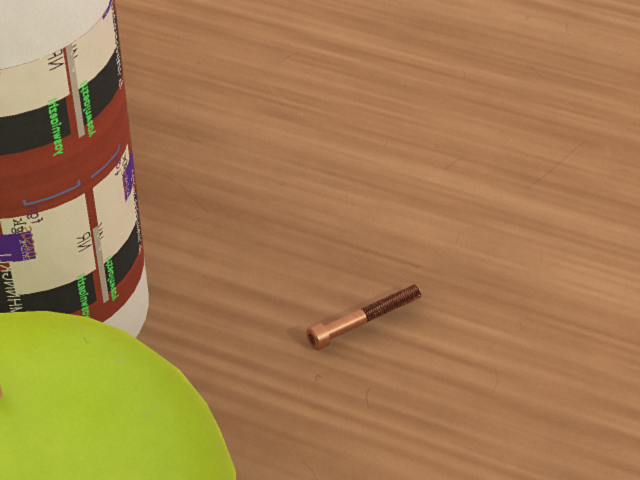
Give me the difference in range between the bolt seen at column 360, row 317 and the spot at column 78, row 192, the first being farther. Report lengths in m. About 0.046 meters.
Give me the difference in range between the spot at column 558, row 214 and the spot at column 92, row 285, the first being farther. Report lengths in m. About 0.061 meters.
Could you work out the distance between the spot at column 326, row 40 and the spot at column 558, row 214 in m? Somewhere around 0.104 meters.
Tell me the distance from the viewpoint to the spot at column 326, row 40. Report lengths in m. 0.434 meters.
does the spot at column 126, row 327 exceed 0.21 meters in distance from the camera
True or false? True.
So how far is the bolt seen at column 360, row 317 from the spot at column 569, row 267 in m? Roughly 0.061 meters in a straight line.
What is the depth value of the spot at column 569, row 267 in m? The spot at column 569, row 267 sits about 0.360 meters away.
